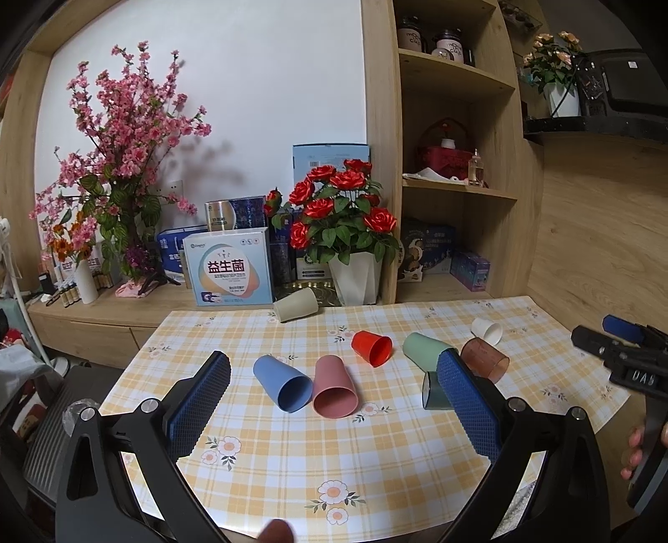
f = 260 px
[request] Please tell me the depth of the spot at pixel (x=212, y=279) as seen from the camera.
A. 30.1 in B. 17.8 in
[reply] A
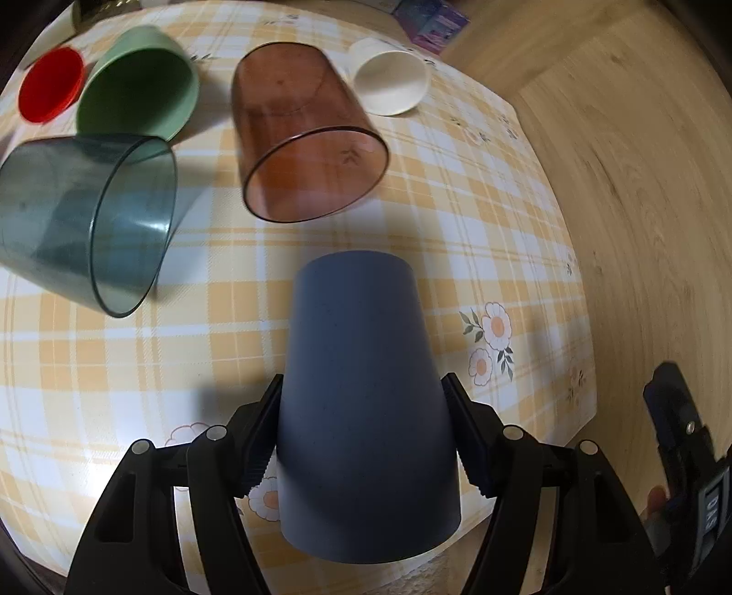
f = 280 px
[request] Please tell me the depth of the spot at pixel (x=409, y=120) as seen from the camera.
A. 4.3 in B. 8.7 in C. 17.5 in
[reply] B
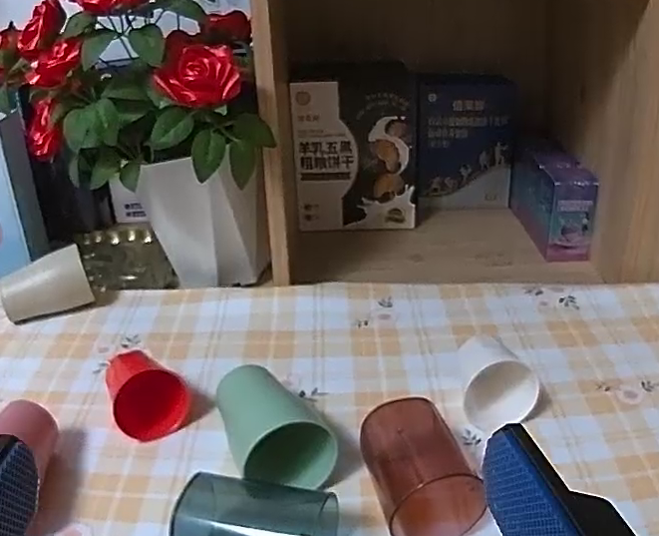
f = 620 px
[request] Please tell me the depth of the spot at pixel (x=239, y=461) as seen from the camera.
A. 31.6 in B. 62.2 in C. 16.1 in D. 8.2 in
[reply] C
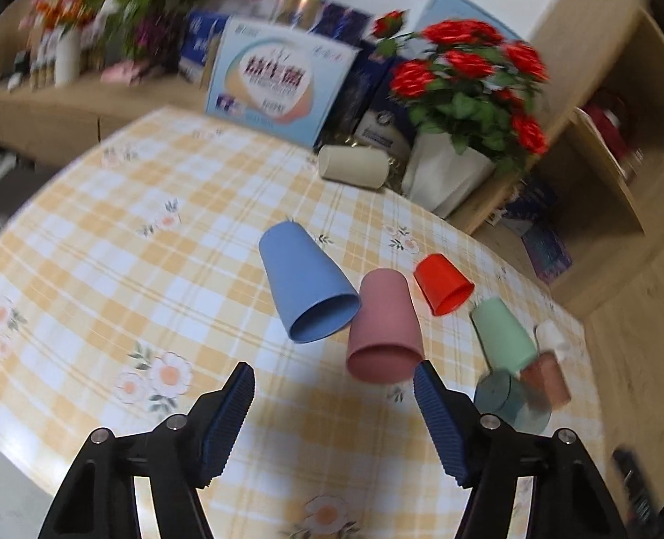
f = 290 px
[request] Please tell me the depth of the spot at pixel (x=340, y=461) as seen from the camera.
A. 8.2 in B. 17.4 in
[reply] A
